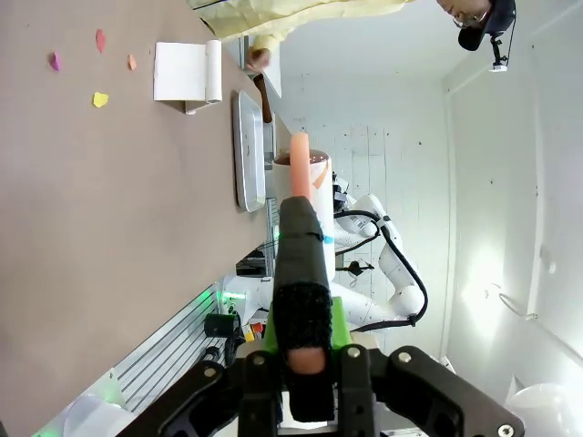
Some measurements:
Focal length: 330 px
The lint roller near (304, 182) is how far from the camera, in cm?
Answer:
19.3
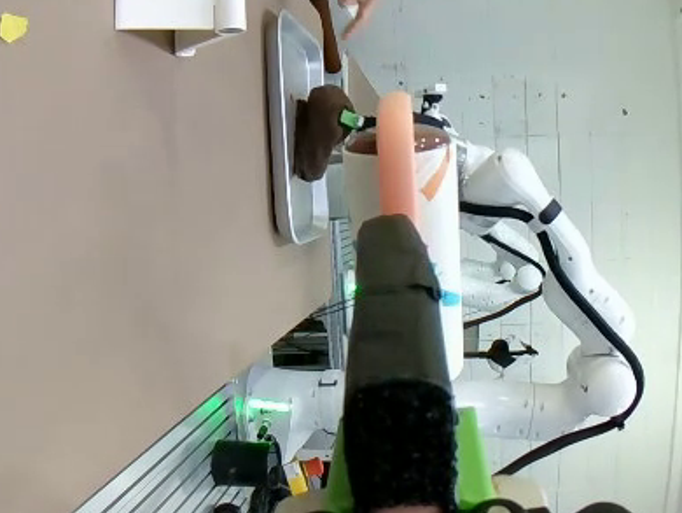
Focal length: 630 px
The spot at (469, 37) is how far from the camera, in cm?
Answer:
420.6
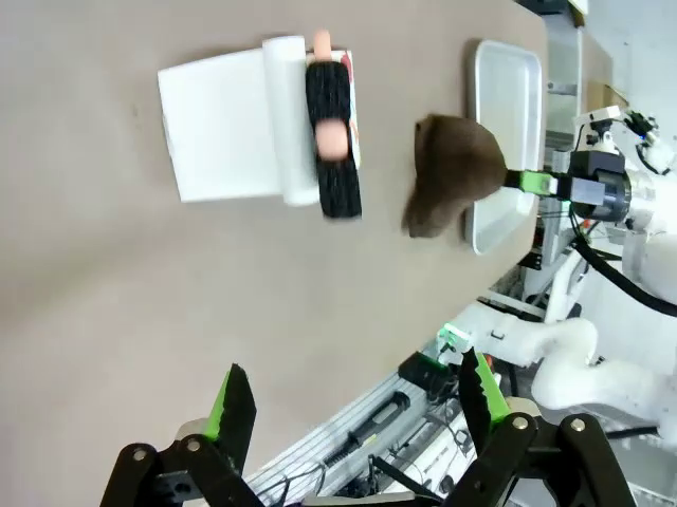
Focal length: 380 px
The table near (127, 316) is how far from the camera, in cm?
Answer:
26.8
